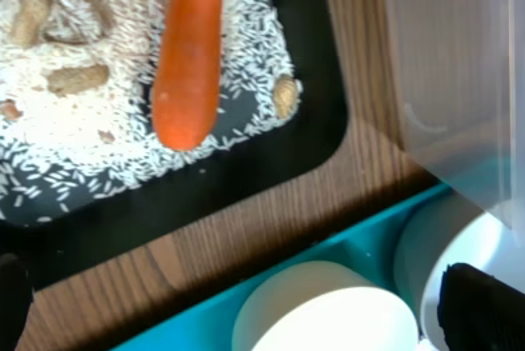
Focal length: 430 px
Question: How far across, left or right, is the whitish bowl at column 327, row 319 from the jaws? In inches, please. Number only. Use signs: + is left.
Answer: -2

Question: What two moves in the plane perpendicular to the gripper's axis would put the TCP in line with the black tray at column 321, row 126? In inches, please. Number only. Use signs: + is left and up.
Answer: [-2, -1]

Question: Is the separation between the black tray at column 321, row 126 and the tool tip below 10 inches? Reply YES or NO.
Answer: YES

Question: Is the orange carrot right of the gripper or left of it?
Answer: left

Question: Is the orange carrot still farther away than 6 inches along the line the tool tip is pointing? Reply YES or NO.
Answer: NO

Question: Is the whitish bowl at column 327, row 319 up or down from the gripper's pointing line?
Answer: down

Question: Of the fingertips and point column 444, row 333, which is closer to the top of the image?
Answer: the fingertips

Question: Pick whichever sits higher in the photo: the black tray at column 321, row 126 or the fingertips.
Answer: the black tray at column 321, row 126

